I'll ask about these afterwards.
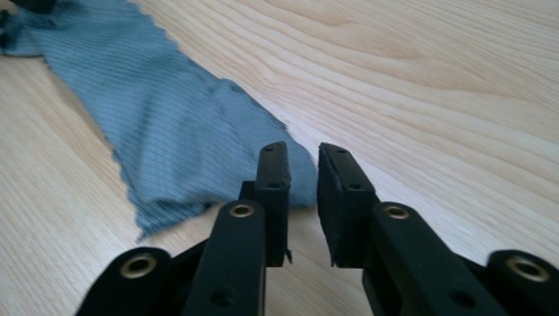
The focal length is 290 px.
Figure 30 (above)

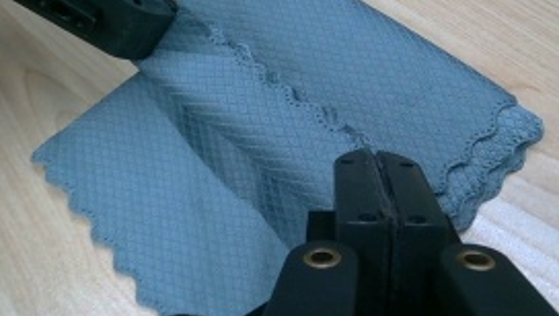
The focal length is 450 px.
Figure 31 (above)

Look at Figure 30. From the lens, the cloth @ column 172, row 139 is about 0.140 m away.
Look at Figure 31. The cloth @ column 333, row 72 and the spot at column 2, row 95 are 0.135 m apart.
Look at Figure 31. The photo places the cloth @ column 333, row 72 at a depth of 0.156 m.
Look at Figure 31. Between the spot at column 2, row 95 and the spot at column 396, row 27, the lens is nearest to the spot at column 396, row 27.
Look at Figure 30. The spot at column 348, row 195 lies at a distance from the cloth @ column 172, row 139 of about 0.097 m.
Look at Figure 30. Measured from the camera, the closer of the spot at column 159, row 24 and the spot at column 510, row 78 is the spot at column 510, row 78.
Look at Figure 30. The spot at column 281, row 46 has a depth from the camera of 0.182 m.
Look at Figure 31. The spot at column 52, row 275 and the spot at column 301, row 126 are 0.094 m apart.
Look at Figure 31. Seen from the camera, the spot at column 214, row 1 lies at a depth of 0.158 m.
